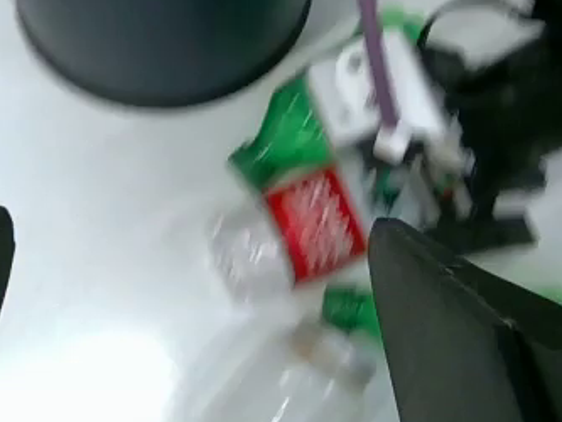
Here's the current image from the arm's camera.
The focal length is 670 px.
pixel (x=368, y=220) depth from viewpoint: 400 mm
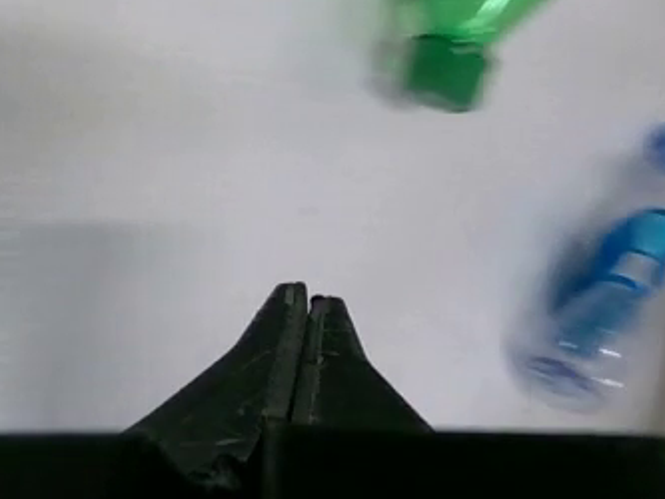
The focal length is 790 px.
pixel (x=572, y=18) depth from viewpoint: 414 mm
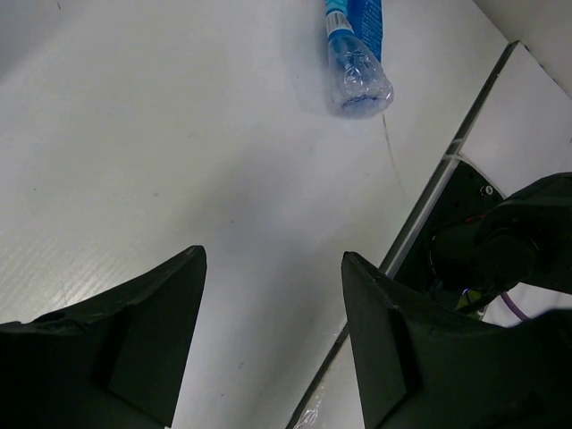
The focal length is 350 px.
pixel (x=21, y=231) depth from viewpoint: 239 mm
